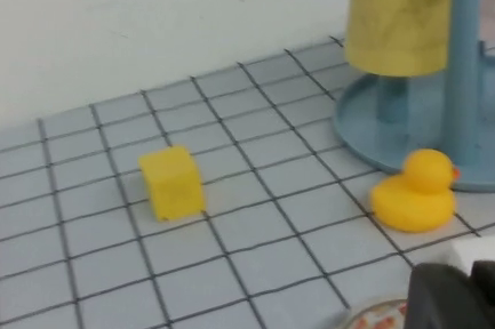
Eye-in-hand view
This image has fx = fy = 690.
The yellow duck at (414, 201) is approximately 5 centimetres in width.
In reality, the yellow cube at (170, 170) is 4 centimetres wide.
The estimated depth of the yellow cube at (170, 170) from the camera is 47 centimetres.
